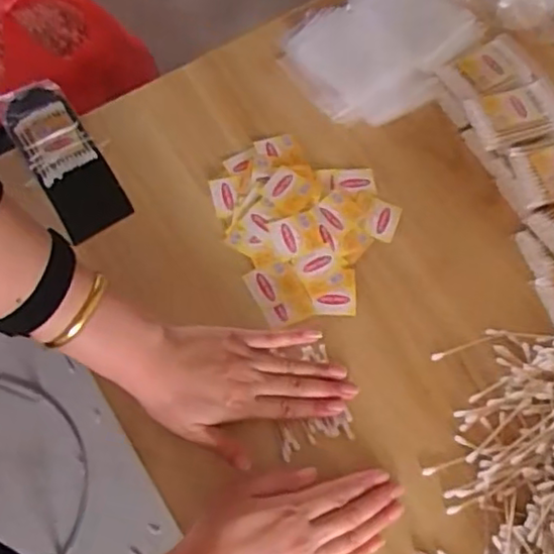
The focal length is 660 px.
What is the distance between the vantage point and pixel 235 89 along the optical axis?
66.0cm

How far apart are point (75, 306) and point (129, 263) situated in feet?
0.45

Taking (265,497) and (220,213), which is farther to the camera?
(220,213)

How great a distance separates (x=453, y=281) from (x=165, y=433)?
0.29 metres

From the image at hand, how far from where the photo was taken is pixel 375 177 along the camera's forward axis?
63.8 cm

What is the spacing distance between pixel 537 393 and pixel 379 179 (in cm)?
24.5

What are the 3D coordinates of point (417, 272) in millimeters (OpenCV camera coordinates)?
(130, -4, 605)

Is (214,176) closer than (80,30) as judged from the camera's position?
Yes

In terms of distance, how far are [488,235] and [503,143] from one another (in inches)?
3.34

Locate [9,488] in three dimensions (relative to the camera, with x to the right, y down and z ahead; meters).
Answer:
(-0.412, 0.326, 1.010)

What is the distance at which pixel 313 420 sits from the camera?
1.785ft

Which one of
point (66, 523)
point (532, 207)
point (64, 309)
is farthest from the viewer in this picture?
point (66, 523)

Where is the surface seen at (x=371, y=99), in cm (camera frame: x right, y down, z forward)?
(9.3, -17.4, 64.3)

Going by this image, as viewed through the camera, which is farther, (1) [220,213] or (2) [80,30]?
(2) [80,30]

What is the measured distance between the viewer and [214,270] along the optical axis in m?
0.59

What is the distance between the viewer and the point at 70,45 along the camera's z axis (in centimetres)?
104.6

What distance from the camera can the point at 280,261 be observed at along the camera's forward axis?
0.59 meters

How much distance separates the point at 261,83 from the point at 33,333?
348mm

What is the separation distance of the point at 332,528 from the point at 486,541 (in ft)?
0.41

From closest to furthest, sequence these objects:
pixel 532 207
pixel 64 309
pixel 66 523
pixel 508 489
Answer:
1. pixel 64 309
2. pixel 508 489
3. pixel 532 207
4. pixel 66 523

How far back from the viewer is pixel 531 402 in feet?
1.76

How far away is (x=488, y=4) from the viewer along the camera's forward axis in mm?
664

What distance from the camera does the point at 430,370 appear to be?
22.31 inches
